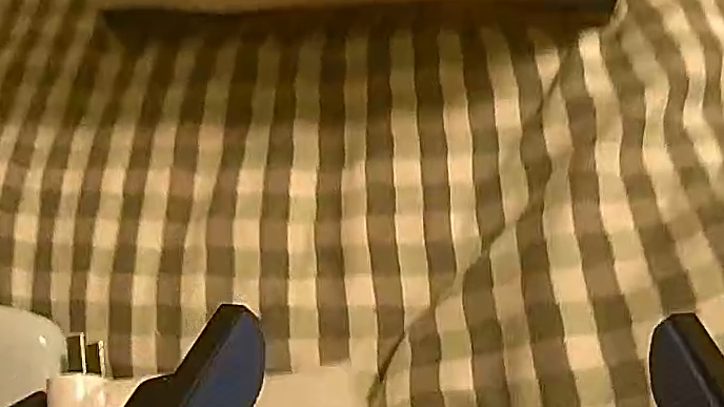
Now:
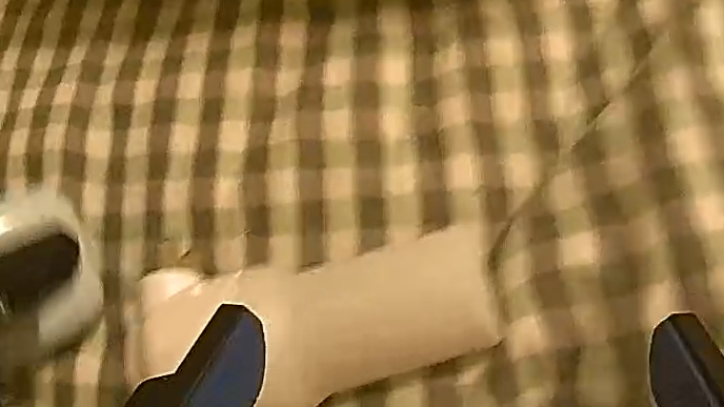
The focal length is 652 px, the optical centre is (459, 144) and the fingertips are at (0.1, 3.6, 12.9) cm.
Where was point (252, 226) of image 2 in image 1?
[163, 325]
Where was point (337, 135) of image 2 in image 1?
[246, 244]
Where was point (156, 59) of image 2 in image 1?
[83, 148]
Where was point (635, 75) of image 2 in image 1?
[529, 206]
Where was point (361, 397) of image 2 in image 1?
out of view
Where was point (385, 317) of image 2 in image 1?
out of view
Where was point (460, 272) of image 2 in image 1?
[339, 392]
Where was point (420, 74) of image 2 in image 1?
[328, 188]
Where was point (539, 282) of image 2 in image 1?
[418, 402]
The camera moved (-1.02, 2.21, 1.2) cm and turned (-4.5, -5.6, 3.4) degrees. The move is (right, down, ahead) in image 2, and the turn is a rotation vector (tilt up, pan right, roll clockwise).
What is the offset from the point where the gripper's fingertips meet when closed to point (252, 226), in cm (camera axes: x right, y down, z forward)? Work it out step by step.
Match in image 1: (163, 325)
Lens distortion: too large to triangulate
Depth ≈ 18.7 cm
Right of the camera ≈ -6.2 cm
Down from the camera ≈ 2.4 cm
Offset = (right, down, depth) - fingertips = (-6.2, 2.4, 18.7) - (0.1, 3.6, 12.9) = (-6.3, -1.2, 5.8) cm
Would the fingertips close on that exact spot? no
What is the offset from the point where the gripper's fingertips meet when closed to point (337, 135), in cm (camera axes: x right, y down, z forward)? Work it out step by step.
Match in image 1: (246, 244)
Lens distortion: too large to triangulate
Depth ≈ 19.8 cm
Right of the camera = (x - centre x) * depth / focal length = (337 - 459) * 19.8 / 652 = -3.7 cm
Down from the camera = (y - centre y) * depth / focal length = (135 - 144) * 19.8 / 652 = -0.3 cm
Offset = (right, down, depth) - fingertips = (-3.7, -0.3, 19.8) - (0.1, 3.6, 12.9) = (-3.8, -3.9, 6.9) cm
Would the fingertips close on that exact spot? no
